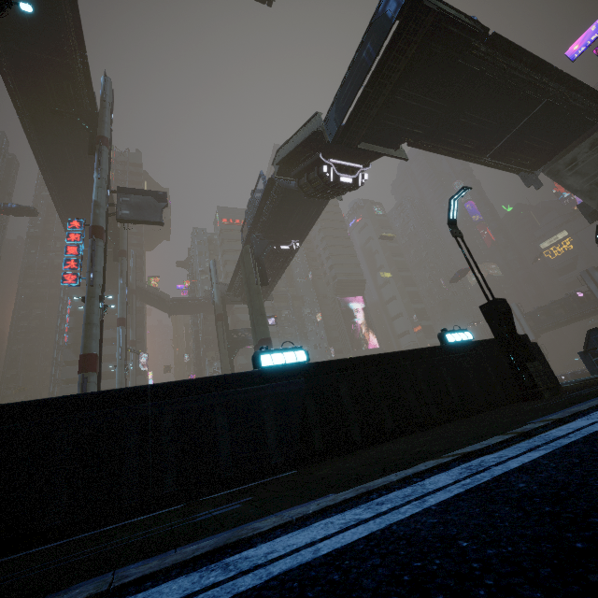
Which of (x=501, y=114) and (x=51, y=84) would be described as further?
(x=51, y=84)

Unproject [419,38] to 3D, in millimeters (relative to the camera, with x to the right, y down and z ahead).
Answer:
(4750, -10294, 11828)

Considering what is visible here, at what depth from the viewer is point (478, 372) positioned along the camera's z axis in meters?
8.62

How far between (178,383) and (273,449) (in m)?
2.17

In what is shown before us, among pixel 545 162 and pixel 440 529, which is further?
pixel 545 162

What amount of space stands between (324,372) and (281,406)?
54.5 inches

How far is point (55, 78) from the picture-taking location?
2314 centimetres

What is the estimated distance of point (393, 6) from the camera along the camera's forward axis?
11.1 m

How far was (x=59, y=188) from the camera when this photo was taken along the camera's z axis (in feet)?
104

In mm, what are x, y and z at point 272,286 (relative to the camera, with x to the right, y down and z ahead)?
(-3000, -1421, 33688)

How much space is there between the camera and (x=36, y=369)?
237ft

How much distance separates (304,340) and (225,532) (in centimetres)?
6723

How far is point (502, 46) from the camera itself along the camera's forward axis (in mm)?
14164

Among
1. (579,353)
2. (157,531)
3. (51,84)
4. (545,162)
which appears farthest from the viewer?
(51,84)

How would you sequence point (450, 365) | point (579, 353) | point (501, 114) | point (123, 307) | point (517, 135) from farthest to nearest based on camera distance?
point (123, 307) > point (517, 135) > point (501, 114) > point (579, 353) > point (450, 365)

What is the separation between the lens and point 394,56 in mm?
12227

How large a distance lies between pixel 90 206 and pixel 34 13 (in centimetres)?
1802

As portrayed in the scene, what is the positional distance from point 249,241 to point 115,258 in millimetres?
19553

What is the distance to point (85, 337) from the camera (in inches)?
670

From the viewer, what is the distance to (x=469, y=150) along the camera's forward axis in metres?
19.0

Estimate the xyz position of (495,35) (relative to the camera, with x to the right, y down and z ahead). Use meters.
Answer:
(8.98, -12.05, 13.65)

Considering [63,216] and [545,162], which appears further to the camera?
[63,216]

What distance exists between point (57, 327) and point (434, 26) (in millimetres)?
67508
